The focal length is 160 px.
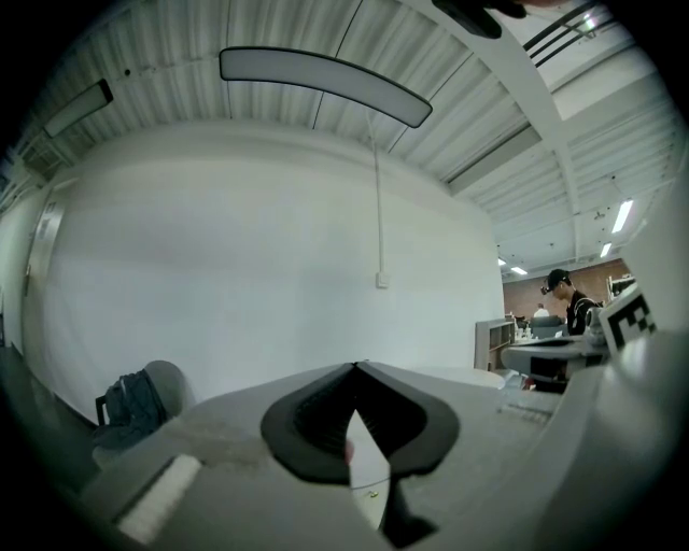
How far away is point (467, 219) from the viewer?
157.4 cm

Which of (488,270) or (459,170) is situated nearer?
(459,170)

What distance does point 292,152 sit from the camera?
0.927 metres

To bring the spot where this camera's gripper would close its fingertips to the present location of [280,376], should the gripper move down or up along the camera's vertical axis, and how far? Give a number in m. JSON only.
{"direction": "down", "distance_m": 0.431}

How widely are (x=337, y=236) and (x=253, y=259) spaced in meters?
0.483

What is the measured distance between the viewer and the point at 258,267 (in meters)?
0.755

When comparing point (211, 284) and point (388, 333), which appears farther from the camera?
point (388, 333)

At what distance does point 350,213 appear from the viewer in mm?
1000

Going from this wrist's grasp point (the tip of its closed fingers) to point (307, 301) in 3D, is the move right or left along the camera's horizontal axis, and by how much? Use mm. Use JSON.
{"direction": "left", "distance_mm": 227}

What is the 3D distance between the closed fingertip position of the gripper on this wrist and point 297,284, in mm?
757

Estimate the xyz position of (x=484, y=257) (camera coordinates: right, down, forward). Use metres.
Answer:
(1.592, -0.252, 1.585)

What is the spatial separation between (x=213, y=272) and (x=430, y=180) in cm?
195.6

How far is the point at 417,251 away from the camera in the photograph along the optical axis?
45.56 inches

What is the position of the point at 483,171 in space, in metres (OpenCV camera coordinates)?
(1.265, -1.017, 1.103)

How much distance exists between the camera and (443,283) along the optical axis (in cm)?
120.9

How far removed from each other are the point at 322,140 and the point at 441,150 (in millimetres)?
1072

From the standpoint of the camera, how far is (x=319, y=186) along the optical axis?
0.953 meters

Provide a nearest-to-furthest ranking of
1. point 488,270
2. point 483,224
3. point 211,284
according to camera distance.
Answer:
1. point 211,284
2. point 488,270
3. point 483,224

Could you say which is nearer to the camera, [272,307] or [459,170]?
[272,307]

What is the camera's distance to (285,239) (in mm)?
826

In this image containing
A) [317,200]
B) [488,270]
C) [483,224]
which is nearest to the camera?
[317,200]

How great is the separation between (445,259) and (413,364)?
882 mm

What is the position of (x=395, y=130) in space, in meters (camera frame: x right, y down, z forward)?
(0.377, -1.228, 1.038)

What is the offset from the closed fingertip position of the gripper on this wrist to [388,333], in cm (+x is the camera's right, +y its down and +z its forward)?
(22.6, 28.0, 84.5)

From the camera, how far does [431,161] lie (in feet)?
4.276

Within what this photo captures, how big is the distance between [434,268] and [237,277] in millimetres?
1318

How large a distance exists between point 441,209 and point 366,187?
2.741ft
